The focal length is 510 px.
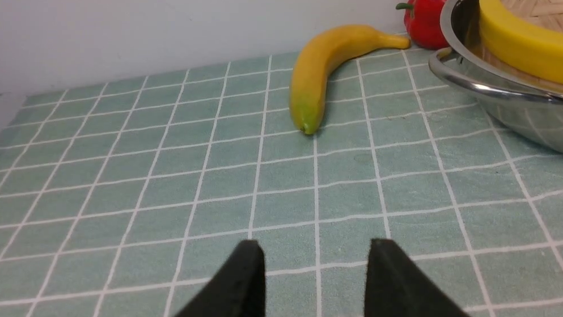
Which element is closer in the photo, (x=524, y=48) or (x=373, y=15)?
(x=524, y=48)

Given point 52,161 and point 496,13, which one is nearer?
point 496,13

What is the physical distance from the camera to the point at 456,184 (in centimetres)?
35.1

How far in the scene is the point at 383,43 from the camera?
52.1cm

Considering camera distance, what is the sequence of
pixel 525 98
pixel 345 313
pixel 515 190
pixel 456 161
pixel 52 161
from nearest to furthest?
pixel 345 313
pixel 525 98
pixel 515 190
pixel 456 161
pixel 52 161

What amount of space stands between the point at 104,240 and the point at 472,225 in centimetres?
25.1

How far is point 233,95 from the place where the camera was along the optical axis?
50.2 centimetres

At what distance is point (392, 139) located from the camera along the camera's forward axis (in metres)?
0.402

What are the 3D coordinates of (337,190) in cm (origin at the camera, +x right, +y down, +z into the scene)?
(4.0, 2.3, 36.7)

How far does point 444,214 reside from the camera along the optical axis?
332 mm

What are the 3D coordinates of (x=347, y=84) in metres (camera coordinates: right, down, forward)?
(0.063, -0.070, 0.481)

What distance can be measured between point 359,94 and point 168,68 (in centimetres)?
22.6

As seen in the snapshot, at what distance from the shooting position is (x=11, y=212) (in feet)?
1.361

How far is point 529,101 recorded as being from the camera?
30.9 centimetres

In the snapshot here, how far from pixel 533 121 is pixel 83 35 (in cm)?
43.8

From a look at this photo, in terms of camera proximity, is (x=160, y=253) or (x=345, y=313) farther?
(x=160, y=253)

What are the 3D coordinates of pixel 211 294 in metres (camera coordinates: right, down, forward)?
(-0.012, 0.024, 0.090)

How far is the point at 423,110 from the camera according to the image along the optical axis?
42.6 cm

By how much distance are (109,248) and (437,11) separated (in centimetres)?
34.8

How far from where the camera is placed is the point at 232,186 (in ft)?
1.285

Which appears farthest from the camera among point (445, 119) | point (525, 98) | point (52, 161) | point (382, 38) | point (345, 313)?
point (382, 38)

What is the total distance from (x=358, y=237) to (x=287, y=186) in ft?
0.244

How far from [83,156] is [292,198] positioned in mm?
207
